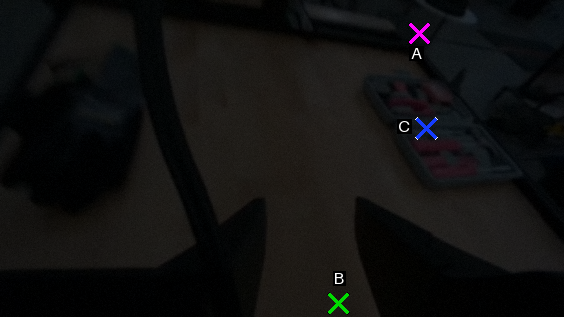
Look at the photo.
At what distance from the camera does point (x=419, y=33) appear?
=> about 298.2 cm
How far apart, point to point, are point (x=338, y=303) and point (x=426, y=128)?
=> about 33.8 cm
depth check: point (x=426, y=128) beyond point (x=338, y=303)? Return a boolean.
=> true
